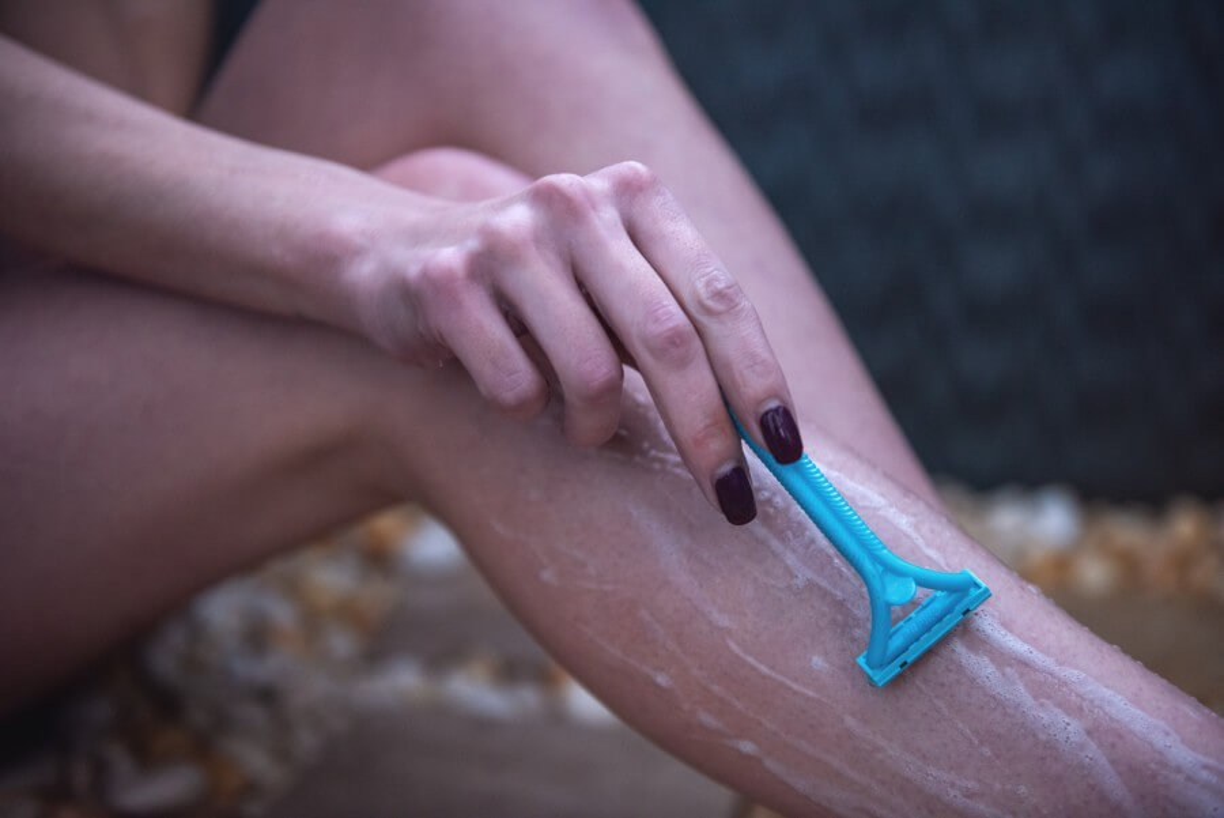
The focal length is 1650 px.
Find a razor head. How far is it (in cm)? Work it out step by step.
Location: (924, 629)
Opposite edges: (868, 677), (981, 581)
Size in pixels = sqrt((981 - 868)^2 + (677 - 581)^2) = 148 px
Physical size: about 4.0 cm
Depth = focal length * physical size / size in pixels = 1650 * 4.0 / 148 = 44.6 cm
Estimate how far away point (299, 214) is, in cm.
48.6
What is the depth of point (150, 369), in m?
0.516
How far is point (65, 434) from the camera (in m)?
0.516
